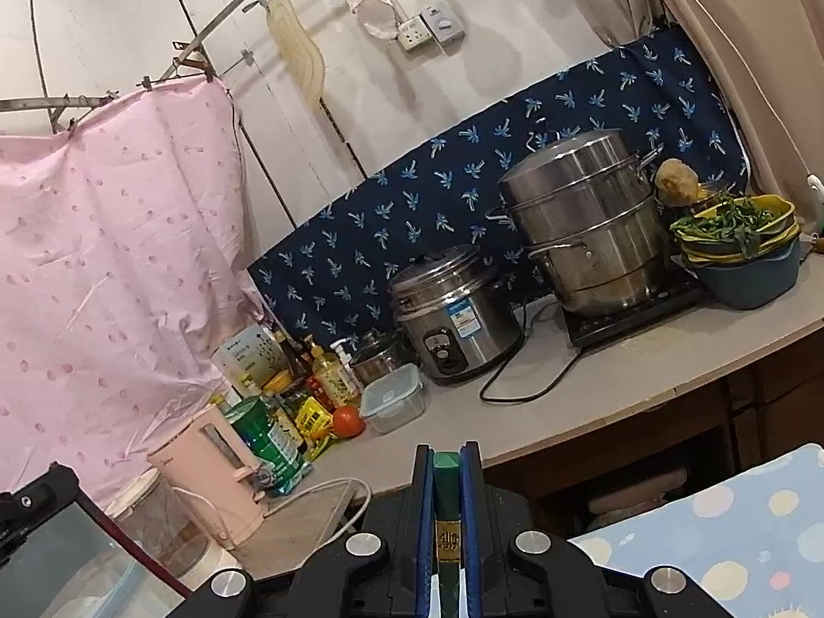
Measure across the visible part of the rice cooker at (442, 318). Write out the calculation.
Physical span ≈ 23.5 cm
Edge pixels: (408, 335), (505, 289)
Span in pixels = √((505 - 408)² + (335 - 289)²) = 107 px
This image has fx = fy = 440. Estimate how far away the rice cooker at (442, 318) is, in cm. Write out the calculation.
Depth = focal length × physical span / span in pixels = 440 × 23.5 / 107 = 96.6 cm
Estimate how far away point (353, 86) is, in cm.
109.2
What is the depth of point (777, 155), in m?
0.733
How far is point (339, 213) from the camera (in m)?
1.143
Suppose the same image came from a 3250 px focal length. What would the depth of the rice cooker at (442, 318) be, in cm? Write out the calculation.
Depth = focal length × physical span / span in pixels = 3250 × 23.5 / 107 = 713.8 cm
